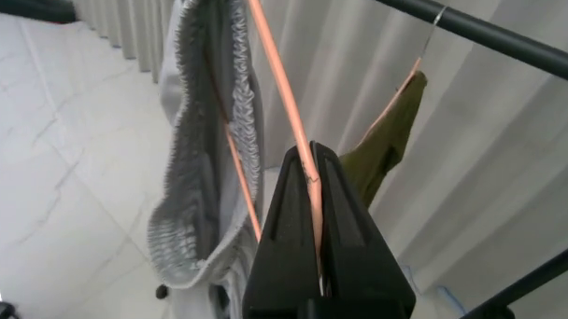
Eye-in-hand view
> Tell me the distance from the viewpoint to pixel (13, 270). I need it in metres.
~1.045 m
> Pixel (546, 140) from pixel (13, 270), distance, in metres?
~1.756 m
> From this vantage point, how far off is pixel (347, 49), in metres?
~1.155 m
